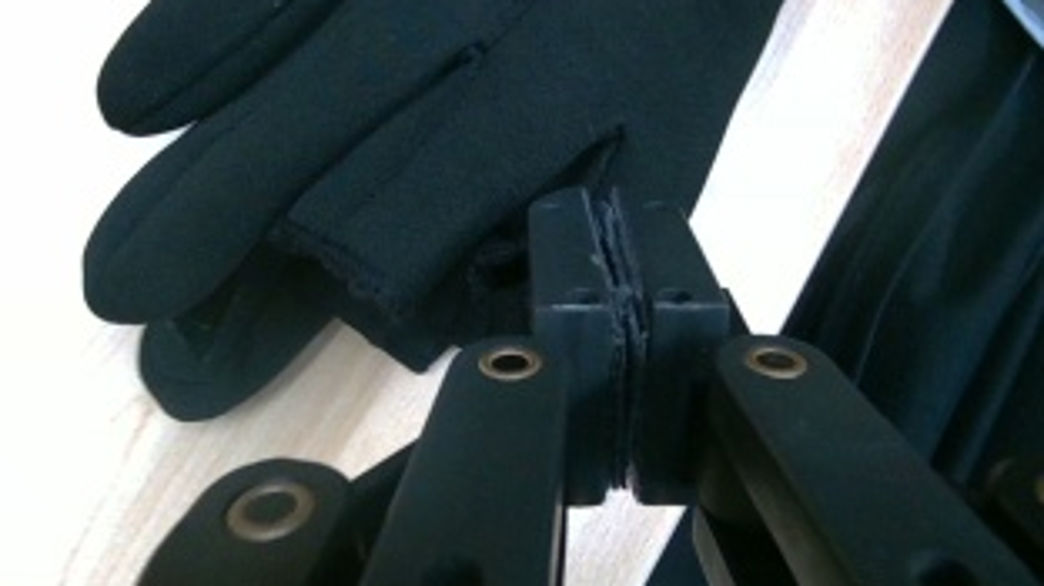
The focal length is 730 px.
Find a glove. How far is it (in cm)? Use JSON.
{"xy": [436, 38], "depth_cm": 16.1}
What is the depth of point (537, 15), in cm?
17.2
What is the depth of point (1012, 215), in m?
0.24
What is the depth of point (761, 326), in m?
0.20
